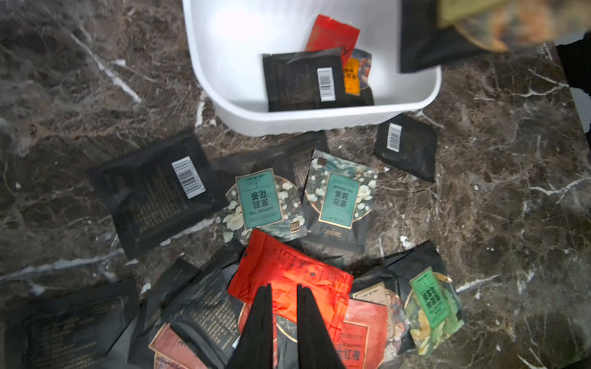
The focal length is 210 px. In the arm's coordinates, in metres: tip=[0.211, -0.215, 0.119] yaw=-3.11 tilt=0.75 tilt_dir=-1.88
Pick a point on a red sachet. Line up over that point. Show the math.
Red sachet: pixel (271, 263)
Where the gripper would land: (260, 265)
Gap right in the image ≈ 0.009 m
Gap up in the image ≈ 0.002 m
Image right, in the arm's axes = (cos(yaw), sin(yaw)) = (cos(-3.11), sin(-3.11)) = (-1.000, -0.032)
Image up, in the arm's axes = (-sin(yaw), cos(yaw)) = (0.032, -1.000)
Move = gap right × image right + gap up × image up = 0.009 × (-1.000, -0.032) + 0.002 × (0.032, -1.000) = (-0.009, -0.002) m
Target = tip + move = (0.211, -0.215) + (-0.009, -0.002) = (0.202, -0.217) m
Distance to move = √((-0.009)² + (-0.002)²) = 0.009 m
Already lined up (within 0.02 m)? 0.009 < 0.02, so yes
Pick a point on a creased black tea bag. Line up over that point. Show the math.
Creased black tea bag: pixel (157, 186)
Where the gripper would land: (260, 265)
Gap right in the image ≈ -0.090 m
Gap up in the image ≈ 0.064 m
Image right, in the arm's axes = (cos(yaw), sin(yaw)) = (cos(-3.11), sin(-3.11)) = (-1.000, -0.032)
Image up, in the arm's axes = (-sin(yaw), cos(yaw)) = (0.032, -1.000)
Move = gap right × image right + gap up × image up = -0.090 × (-1.000, -0.032) + 0.064 × (0.032, -1.000) = (0.092, -0.061) m
Target = tip + move = (0.211, -0.215) + (0.092, -0.061) = (0.303, -0.276) m
Distance to move = √(0.092² + (-0.061)²) = 0.110 m
Already lined up (within 0.02 m)? 0.110 ≥ 0.02, so no
